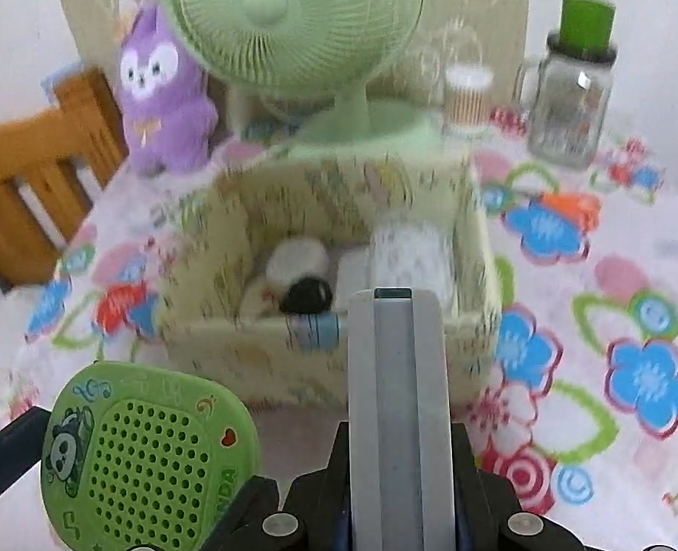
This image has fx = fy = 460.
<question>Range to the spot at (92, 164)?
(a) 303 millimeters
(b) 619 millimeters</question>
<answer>(b) 619 millimeters</answer>
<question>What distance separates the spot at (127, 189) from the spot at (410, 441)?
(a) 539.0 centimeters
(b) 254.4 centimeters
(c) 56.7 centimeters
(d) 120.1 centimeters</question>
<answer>(c) 56.7 centimeters</answer>
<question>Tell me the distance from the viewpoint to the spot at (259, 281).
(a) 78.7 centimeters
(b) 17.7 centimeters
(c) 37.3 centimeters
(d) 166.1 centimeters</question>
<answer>(c) 37.3 centimeters</answer>
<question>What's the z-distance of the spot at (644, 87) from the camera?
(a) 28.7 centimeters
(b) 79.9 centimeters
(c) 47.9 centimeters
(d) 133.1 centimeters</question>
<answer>(c) 47.9 centimeters</answer>
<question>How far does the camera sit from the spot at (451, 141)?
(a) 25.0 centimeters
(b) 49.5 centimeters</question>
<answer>(b) 49.5 centimeters</answer>
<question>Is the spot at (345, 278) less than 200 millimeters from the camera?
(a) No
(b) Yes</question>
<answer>(a) No</answer>
